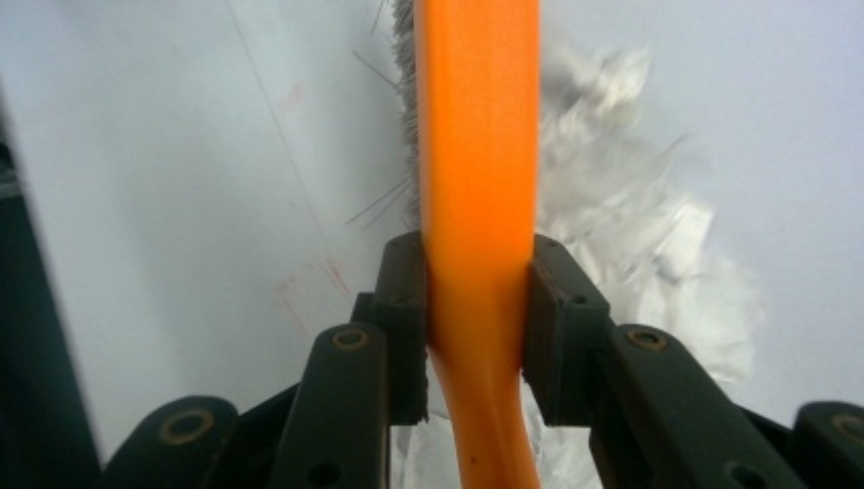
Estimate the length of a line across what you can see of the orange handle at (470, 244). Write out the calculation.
True size ≈ 2.1 cm
Edge pixels: (424, 244), (530, 244)
Size in pixels = 530 − 424 = 106 px
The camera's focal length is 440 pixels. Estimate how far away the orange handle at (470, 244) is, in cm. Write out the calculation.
Depth = focal length × true size / size in pixels = 440 × 2.1 / 106 = 8.7 cm
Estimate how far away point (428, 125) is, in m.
0.085
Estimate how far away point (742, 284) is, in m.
0.173
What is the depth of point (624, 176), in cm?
18.2
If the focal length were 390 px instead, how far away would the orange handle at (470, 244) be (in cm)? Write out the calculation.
Depth = focal length × true size / size in pixels = 390 × 2.1 / 106 = 7.7 cm
